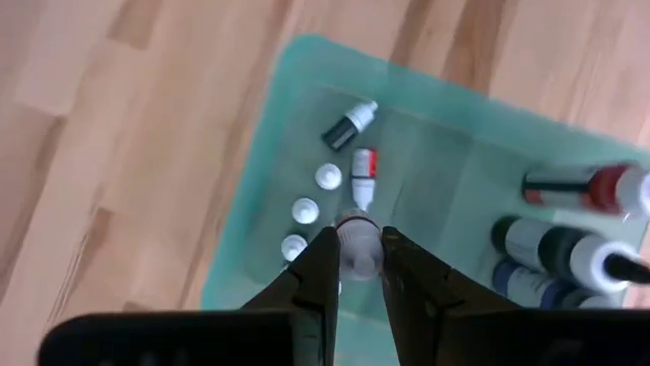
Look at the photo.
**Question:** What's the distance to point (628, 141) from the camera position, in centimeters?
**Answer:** Around 27.7 cm.

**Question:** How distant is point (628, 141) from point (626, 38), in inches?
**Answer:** They're about 3.5 in apart.

